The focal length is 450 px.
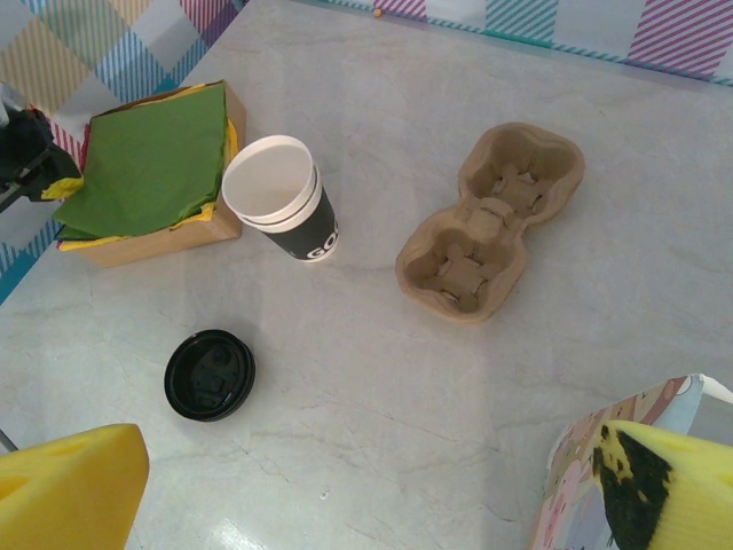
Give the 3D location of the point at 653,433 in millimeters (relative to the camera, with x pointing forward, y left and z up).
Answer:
(82, -54, -29)

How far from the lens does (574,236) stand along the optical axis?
0.44 metres

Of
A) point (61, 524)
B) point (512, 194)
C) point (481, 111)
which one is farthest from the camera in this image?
point (481, 111)

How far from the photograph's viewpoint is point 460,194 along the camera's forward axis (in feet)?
1.44

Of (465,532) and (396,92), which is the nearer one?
(465,532)

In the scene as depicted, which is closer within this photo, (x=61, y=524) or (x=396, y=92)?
(x=61, y=524)

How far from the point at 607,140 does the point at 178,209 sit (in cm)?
47.2

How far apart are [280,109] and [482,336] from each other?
1.328ft

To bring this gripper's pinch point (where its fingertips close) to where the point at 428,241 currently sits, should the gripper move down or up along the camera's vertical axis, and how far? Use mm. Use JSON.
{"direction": "up", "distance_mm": 69}

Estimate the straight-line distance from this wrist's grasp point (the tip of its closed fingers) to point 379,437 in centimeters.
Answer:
34.2

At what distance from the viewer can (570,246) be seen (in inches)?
17.23

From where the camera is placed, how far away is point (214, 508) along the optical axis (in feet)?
1.40

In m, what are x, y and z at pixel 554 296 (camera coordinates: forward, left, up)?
(0.423, -0.183, -0.019)

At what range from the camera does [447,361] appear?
1.396 ft

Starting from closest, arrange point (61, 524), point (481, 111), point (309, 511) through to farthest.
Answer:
point (61, 524) → point (309, 511) → point (481, 111)

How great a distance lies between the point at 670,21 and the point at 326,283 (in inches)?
17.57

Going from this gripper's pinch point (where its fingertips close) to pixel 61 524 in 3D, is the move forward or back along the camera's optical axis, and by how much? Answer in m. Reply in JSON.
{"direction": "back", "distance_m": 0.023}

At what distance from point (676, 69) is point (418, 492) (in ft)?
1.72

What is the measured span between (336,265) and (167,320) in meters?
0.21

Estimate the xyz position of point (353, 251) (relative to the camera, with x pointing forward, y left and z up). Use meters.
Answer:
(0.496, 0.009, 0.028)

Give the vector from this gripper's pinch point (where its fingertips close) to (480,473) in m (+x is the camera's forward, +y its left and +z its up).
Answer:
(0.290, -0.100, -0.133)

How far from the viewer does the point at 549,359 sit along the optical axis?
1.325 ft

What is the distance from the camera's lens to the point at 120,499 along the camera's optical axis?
0.09 m

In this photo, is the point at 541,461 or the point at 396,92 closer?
the point at 541,461

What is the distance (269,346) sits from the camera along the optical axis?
478 mm

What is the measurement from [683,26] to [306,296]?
1.567 ft

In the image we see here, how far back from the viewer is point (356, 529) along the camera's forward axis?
39.0 centimetres
